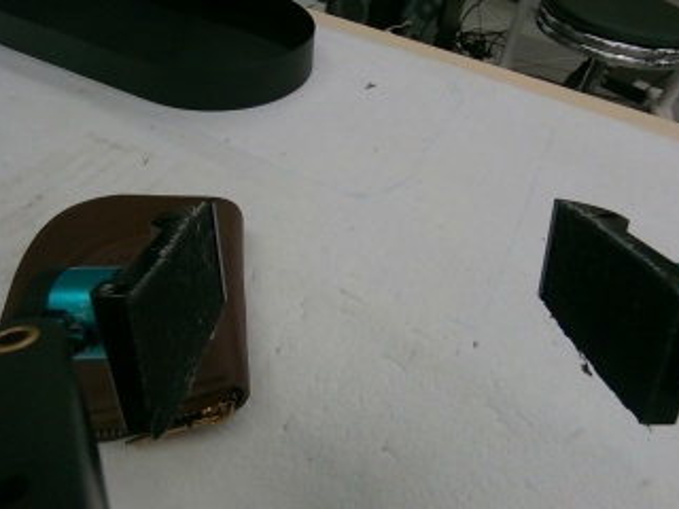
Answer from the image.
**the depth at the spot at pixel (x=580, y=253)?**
9.9 cm

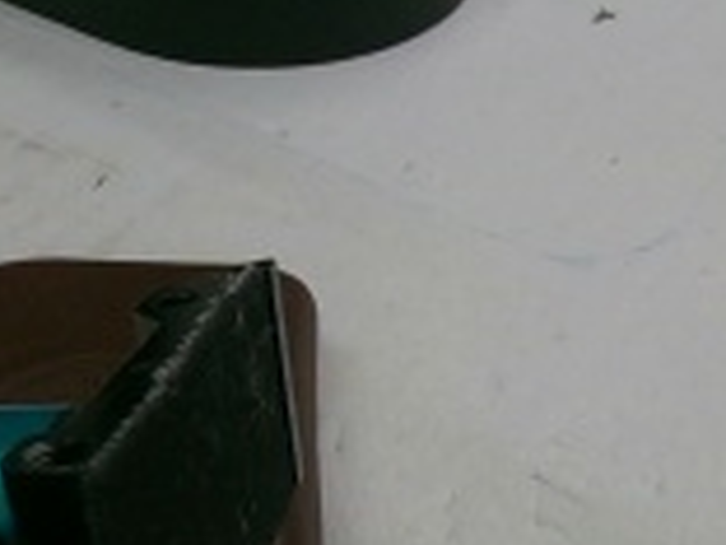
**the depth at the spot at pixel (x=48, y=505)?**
7.6 cm

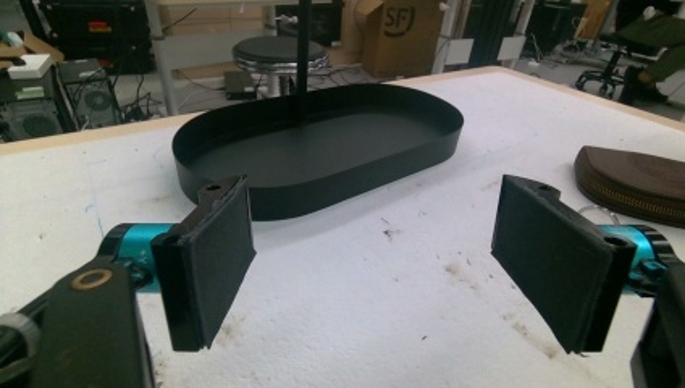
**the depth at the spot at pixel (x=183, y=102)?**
206.0 cm

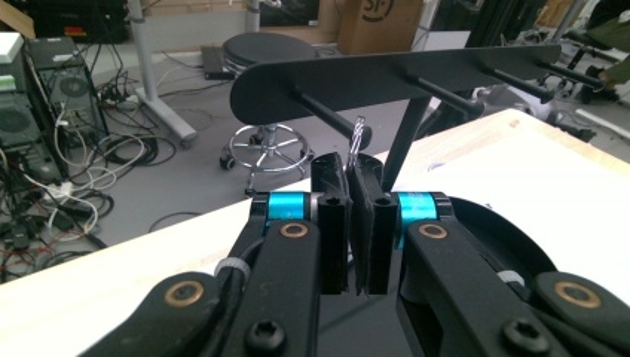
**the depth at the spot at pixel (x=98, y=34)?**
211.5 cm

